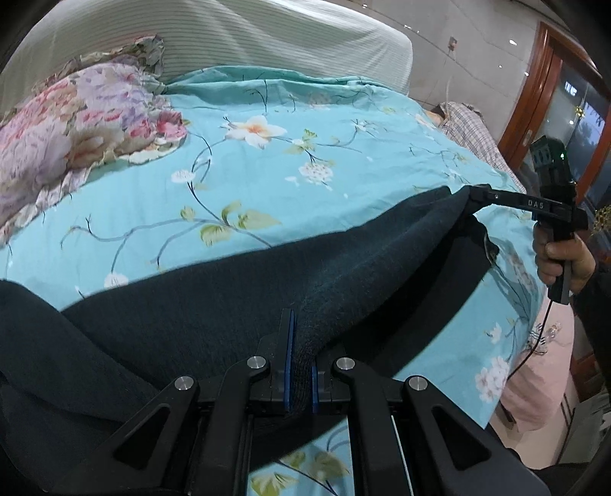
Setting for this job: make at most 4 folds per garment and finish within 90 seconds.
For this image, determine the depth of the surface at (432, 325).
18.9 centimetres
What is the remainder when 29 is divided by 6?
The remainder is 5, because 6 times 4 is 24 and 29 minus 24 is 5.
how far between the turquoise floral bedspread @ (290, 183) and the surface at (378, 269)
19.8 centimetres
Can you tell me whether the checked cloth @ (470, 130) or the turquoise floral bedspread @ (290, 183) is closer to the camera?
the turquoise floral bedspread
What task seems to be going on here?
Someone seems to be folding or straightening a dark garment on a bed using hand-held grippers.
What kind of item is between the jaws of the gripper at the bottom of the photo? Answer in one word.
Pants
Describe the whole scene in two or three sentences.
A dark garment is stretched across a bed covered with a turquoise floral bedspread, with a black gripper at the bottom of the view. On the right, a hand holds another black gripper device at the garment's far end. A floral pillow lies at the upper left, and a wood-framed door with glass is at the upper right.
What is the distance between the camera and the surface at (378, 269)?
13.4 centimetres
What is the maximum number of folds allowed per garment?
4 folds
